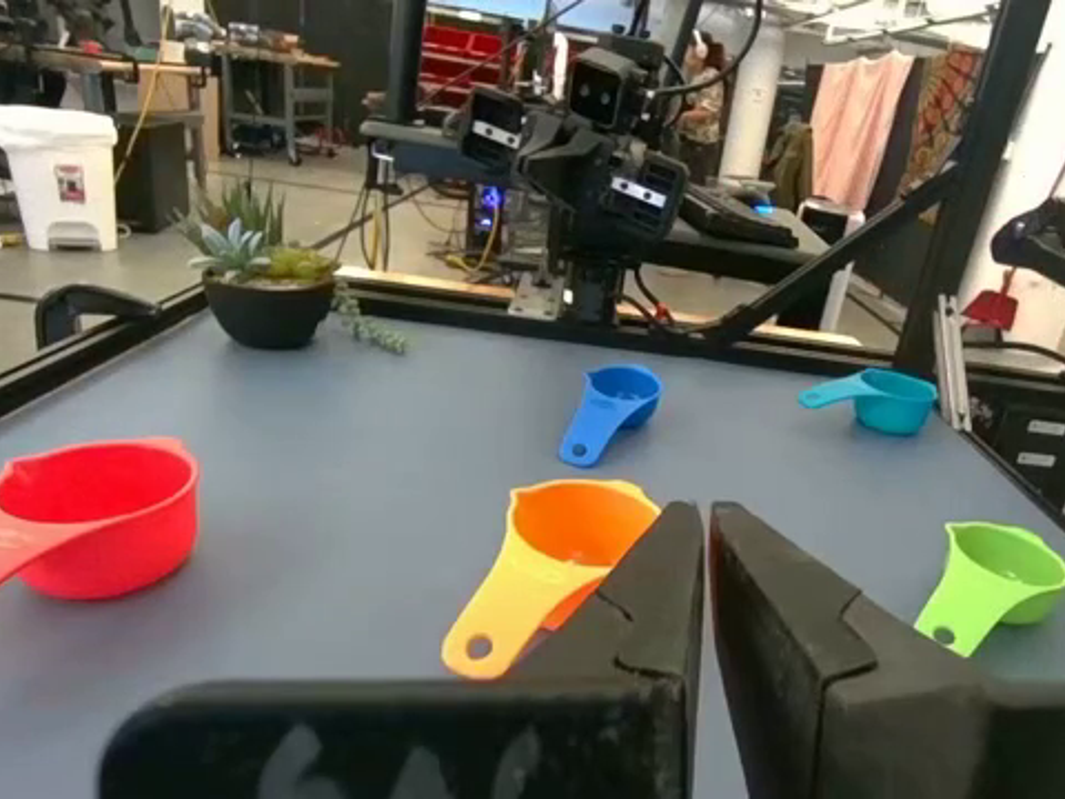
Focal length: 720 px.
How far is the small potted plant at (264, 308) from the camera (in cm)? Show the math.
Real size ≈ 9.9 cm
Opposite edges: (233, 338), (322, 255)
Apparent size = sqrt((322 - 233)^2 + (338 - 255)^2) = 122 px
Depth = focal length * real size / apparent size = 720 * 9.9 / 122 = 58.4 cm
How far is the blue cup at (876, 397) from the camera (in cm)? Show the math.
Real size ≈ 9.3 cm
Opposite edges: (830, 382), (929, 415)
Apparent size = sqrt((929 - 830)^2 + (415 - 382)^2) = 104 px
Depth = focal length * real size / apparent size = 720 * 9.3 / 104 = 64.4 cm
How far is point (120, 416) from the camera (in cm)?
46.5
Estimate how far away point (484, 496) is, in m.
0.445
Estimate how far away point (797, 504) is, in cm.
49.5
